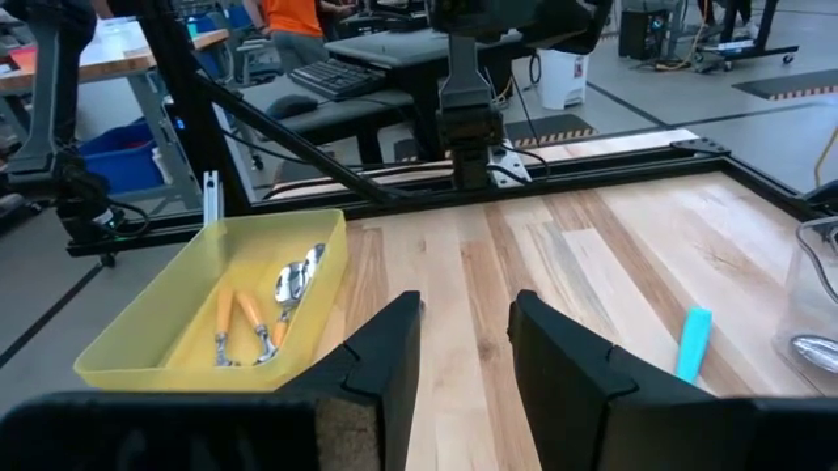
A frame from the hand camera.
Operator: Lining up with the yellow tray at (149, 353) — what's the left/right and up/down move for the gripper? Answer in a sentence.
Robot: That's 285 millimeters to the left and 200 millimeters down.
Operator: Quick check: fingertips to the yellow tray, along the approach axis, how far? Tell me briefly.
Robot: Approximately 258 millimeters.
